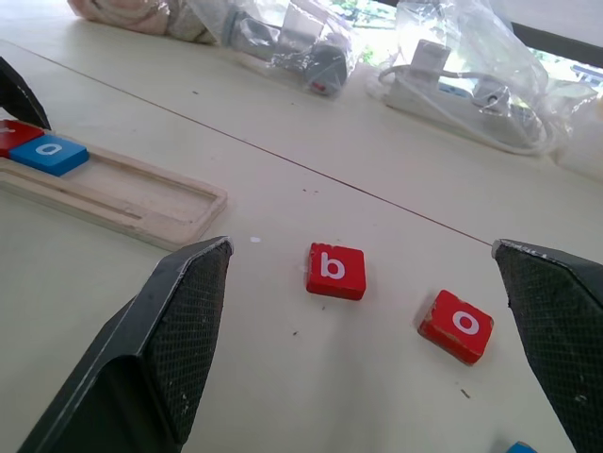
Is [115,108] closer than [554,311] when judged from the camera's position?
No

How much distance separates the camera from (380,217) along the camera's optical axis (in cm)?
24.8

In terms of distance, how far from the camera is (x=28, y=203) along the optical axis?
191mm

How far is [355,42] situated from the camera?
436 millimetres

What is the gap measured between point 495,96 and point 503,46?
0.058 metres

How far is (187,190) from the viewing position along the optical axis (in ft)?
0.746

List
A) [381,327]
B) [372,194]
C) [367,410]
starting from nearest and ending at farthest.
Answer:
[367,410]
[381,327]
[372,194]

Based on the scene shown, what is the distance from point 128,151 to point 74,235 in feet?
0.272

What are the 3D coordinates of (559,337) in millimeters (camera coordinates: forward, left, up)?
(73, -52, -22)

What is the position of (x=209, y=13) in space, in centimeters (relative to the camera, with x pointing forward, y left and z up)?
(39.2, 9.3, 22.5)

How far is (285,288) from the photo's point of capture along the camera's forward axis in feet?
0.604

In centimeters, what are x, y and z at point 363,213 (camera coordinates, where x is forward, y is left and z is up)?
(24.7, -4.4, 0.8)

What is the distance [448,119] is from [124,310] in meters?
0.411

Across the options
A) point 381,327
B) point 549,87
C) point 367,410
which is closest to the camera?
point 367,410

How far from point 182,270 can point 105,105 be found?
0.876ft

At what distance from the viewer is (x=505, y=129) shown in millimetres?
399

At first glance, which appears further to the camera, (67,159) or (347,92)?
(347,92)

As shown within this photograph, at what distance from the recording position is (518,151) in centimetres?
39.6

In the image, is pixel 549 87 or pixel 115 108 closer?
pixel 115 108

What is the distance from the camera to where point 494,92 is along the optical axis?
1.289 ft

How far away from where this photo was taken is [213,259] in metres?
0.090

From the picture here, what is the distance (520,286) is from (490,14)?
44.6 cm
